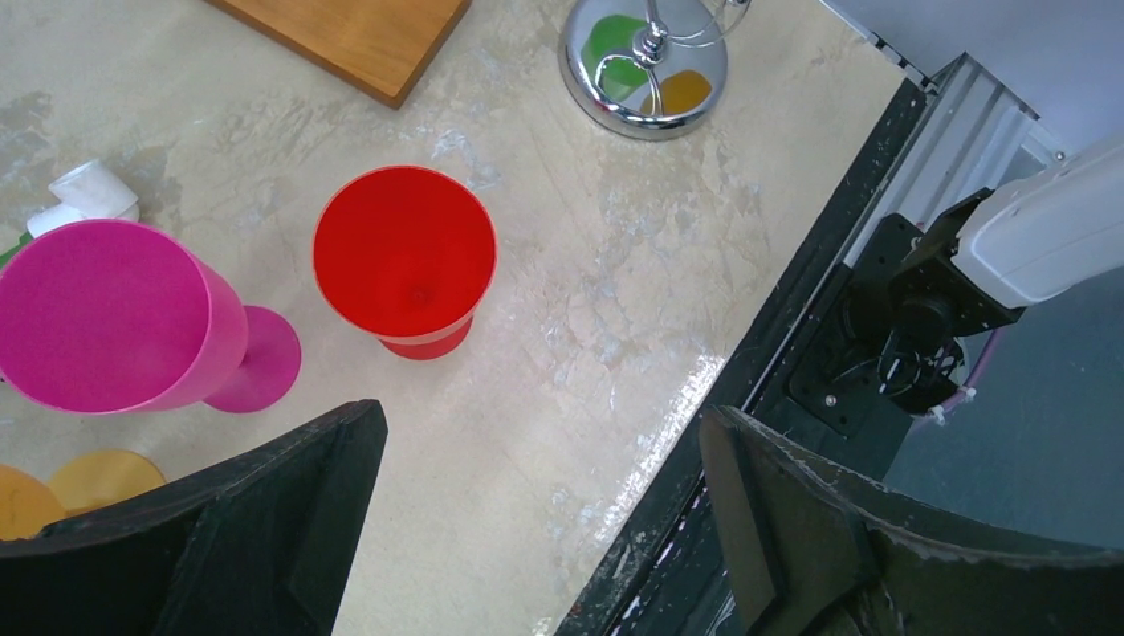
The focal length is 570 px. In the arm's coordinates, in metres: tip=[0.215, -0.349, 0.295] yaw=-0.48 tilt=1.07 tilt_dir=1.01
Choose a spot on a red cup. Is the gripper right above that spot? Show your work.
Red cup: pixel (403, 245)
Spot straight below the gripper: (493, 437)
Offset right in the picture ≈ -0.061 m
Offset up in the picture ≈ 0.106 m
Picture right, in the arm's axes = (cos(yaw), sin(yaw)) = (cos(-0.48), sin(-0.48)) = (0.887, -0.462)
Picture up, in the arm's axes = (-sin(yaw), cos(yaw)) = (0.462, 0.887)
Move = offset right × picture right + offset up × picture up = -0.061 × (0.887, -0.462) + 0.106 × (0.462, 0.887) = (-0.005, 0.122) m
New position = tip + move = (0.215, -0.349) + (-0.005, 0.122) = (0.210, -0.227) m
Distance to move = √((-0.005)² + 0.122²) = 0.122 m
Lined up (within 0.02 m)? 0.122 ≥ 0.02, so no
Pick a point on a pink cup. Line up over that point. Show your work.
Pink cup: pixel (130, 331)
Spot straight below the gripper: (493, 437)
Offset right in the picture ≈ -0.197 m
Offset up in the picture ≈ 0.050 m
Picture right, in the arm's axes = (cos(yaw), sin(yaw)) = (cos(-0.48), sin(-0.48)) = (0.887, -0.462)
Picture up, in the arm's axes = (-sin(yaw), cos(yaw)) = (0.462, 0.887)
Move = offset right × picture right + offset up × picture up = -0.197 × (0.887, -0.462) + 0.050 × (0.462, 0.887) = (-0.152, 0.135) m
New position = tip + move = (0.215, -0.349) + (-0.152, 0.135) = (0.063, -0.214) m
Distance to move = √((-0.152)² + 0.135²) = 0.203 m
Already lined up (within 0.02 m)? 0.203 ≥ 0.02, so no
